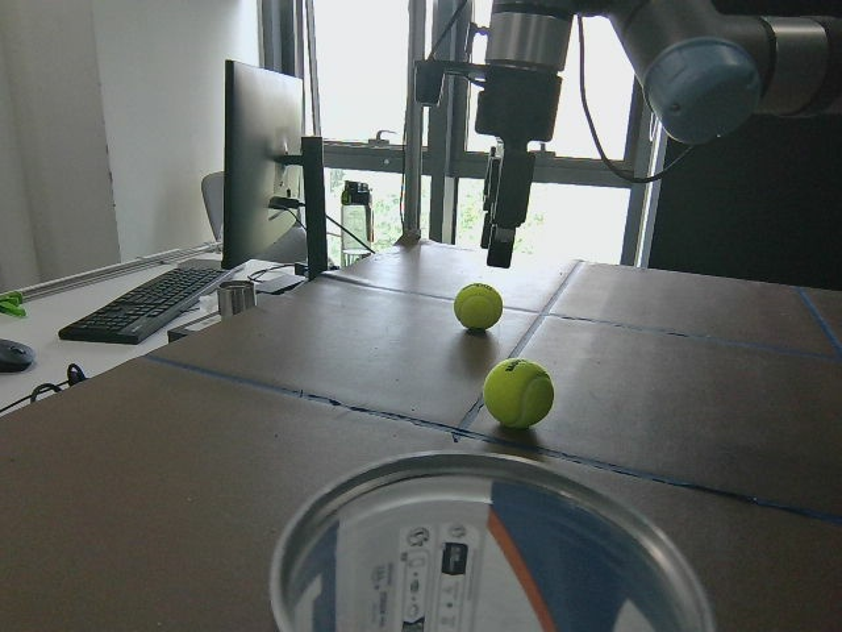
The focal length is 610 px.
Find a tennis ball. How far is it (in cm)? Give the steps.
Position in the image: (519, 394)
Edges: (494, 368), (543, 417)
Span in the image = √((543 − 494)² + (417 − 368)²) = 69 px
Real span ≈ 6.5 cm
Distance = focal length × real span ÷ span in the image = 610 × 6.5 ÷ 69 = 57.5 cm
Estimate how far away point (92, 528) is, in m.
0.433
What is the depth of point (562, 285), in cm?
110.3
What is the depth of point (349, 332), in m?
0.832
